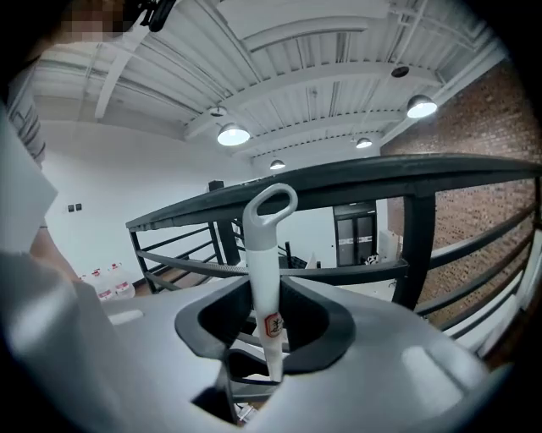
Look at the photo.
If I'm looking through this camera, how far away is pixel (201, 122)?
215.1 cm.

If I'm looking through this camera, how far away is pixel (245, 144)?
395.0 cm.

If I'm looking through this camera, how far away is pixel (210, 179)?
319.0 cm.

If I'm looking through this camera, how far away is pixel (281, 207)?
24.4 cm.

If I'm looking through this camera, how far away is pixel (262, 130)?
347.4 cm.

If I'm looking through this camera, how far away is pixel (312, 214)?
536.6 cm.

